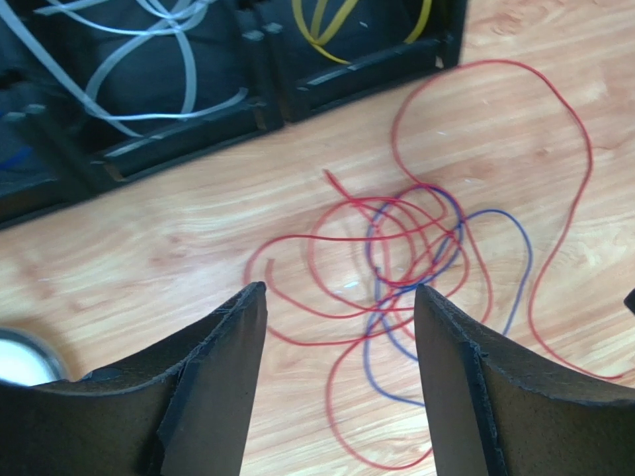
* **measured fingertip distance to the black divided bin located at 323,83:** 6 in.
* **end effector tip to the black divided tray located at 73,157 distance:** 7 in.
